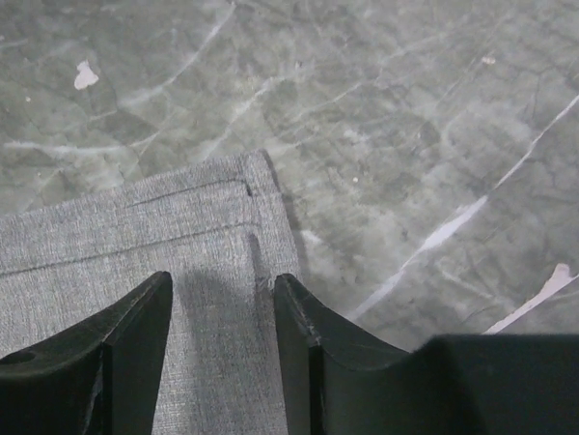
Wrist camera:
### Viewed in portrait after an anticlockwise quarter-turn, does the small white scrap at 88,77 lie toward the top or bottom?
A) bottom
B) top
A) bottom

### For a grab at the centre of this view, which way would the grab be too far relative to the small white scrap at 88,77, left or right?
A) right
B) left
A) right

